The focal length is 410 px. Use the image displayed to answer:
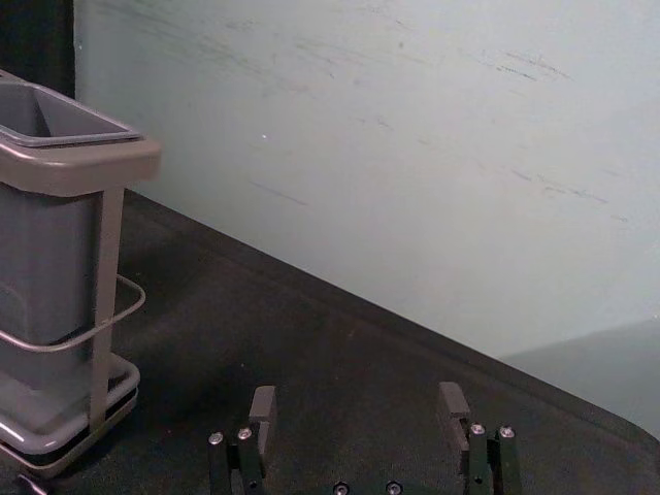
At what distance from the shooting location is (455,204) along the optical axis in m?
0.664

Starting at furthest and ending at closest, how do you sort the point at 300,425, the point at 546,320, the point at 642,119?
the point at 546,320, the point at 642,119, the point at 300,425

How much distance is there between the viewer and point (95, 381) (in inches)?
7.83

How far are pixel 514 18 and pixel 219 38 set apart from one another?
46.0 cm

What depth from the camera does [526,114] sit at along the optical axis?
0.585 meters

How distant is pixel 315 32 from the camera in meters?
0.633

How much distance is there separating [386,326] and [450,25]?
44.6 cm

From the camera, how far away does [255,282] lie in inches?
15.75

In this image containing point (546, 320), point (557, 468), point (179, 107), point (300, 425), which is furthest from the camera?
point (179, 107)

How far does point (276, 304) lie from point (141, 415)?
15.7 centimetres

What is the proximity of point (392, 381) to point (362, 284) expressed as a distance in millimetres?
435

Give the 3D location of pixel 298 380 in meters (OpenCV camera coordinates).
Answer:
(-0.023, 0.100, 0.308)

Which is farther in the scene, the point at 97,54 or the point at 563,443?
the point at 97,54

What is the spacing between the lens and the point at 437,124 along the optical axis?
62.7cm

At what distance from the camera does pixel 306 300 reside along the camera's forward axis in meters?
0.402

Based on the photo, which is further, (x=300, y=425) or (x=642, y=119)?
(x=642, y=119)

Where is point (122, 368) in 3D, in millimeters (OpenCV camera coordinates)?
(-124, 72, 241)

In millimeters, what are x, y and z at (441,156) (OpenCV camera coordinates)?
(178, -146, 642)

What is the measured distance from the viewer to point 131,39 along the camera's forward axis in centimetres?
73.1

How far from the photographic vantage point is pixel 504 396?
371 millimetres

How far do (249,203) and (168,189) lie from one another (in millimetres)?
182

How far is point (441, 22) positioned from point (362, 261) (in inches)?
15.88

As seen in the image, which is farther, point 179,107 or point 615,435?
point 179,107
